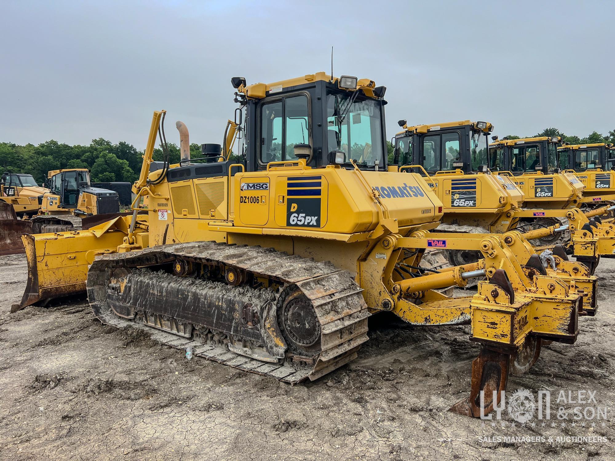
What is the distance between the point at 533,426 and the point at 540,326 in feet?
2.67

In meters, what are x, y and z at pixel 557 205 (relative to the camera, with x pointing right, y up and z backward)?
(7.58, 0.75, -14.19)

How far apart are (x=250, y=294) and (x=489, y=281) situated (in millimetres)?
2576

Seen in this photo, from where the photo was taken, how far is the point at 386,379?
479 centimetres

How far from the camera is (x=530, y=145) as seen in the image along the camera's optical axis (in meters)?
15.0

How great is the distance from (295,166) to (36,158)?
1860 inches

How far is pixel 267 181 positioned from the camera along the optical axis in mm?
5277

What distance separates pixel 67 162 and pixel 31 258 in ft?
142

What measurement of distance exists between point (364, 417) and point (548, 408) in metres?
1.61

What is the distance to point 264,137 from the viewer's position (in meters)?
5.71

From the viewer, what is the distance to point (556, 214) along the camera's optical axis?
9.87 meters

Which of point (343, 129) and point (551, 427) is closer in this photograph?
point (551, 427)

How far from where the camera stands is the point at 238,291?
536cm

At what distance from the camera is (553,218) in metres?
13.0

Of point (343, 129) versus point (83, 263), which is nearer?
point (343, 129)

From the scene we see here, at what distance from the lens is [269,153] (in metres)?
5.65

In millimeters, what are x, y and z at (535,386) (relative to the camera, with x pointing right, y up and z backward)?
(2198, -1506, -4520)

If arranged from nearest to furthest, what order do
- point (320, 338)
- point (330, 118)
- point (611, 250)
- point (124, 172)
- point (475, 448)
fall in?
point (475, 448) → point (320, 338) → point (330, 118) → point (611, 250) → point (124, 172)

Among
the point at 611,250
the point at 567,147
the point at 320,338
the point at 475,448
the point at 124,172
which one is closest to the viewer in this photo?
the point at 475,448

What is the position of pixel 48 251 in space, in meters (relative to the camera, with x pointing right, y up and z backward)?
(-4.18, -0.34, -7.54)

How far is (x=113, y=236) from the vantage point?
8.48 meters

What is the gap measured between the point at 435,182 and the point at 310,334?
23.5 feet
